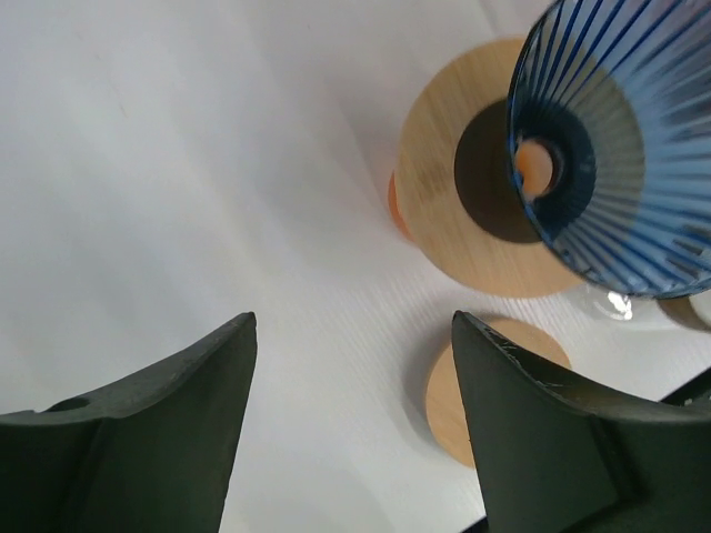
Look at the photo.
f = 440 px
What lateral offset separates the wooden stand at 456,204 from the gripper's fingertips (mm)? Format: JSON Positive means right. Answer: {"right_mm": 46}
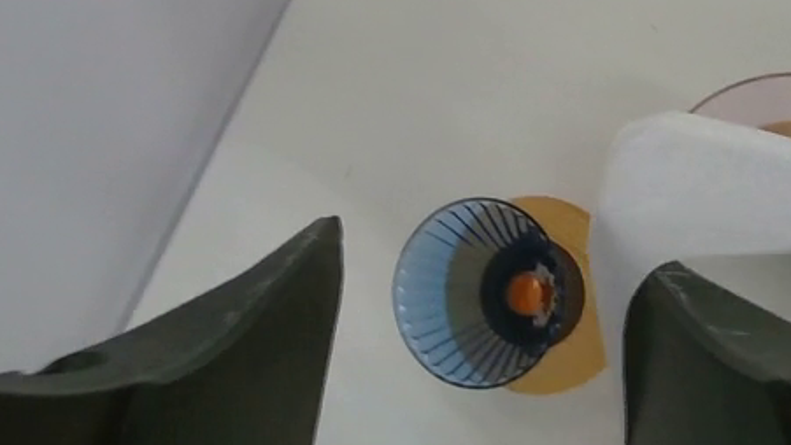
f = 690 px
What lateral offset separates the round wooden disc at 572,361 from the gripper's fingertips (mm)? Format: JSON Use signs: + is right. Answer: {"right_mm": 59}
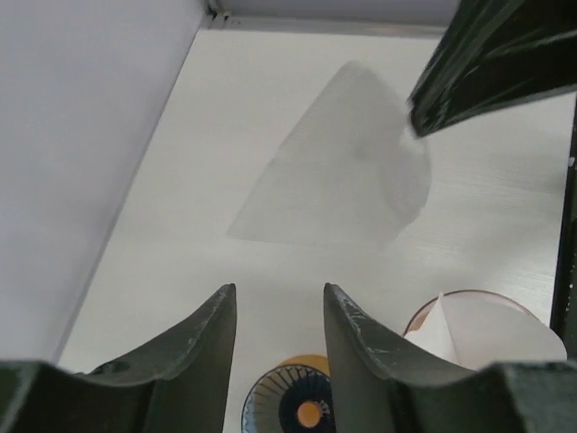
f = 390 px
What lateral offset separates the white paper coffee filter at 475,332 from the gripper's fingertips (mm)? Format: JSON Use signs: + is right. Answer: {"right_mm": 156}
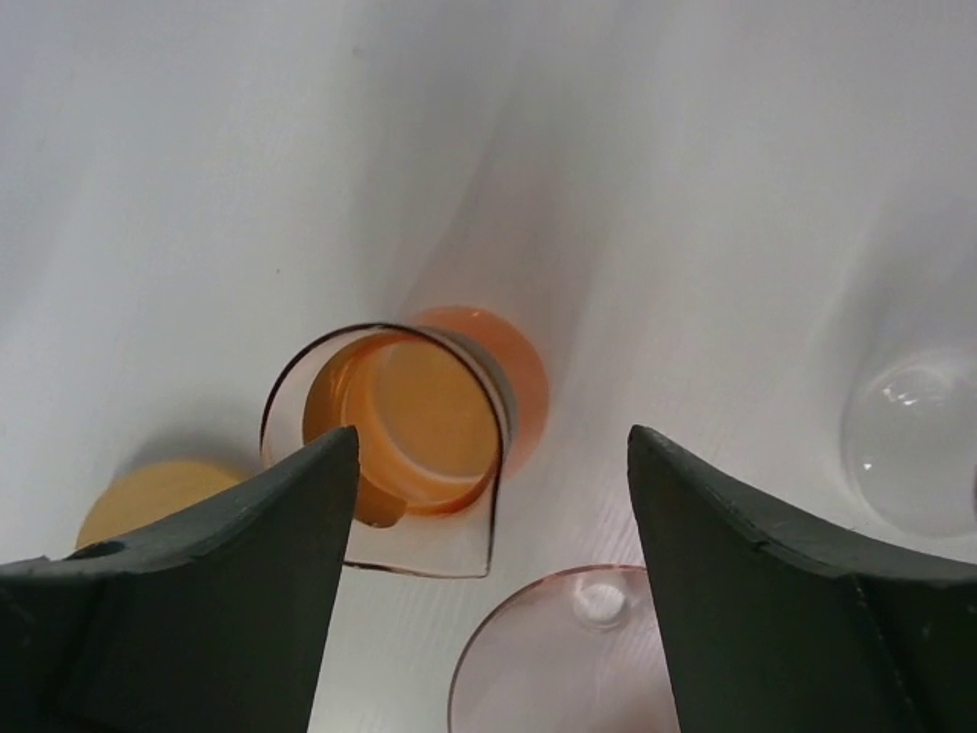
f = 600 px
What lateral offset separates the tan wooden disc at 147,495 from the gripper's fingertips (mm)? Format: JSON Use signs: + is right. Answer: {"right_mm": -172}
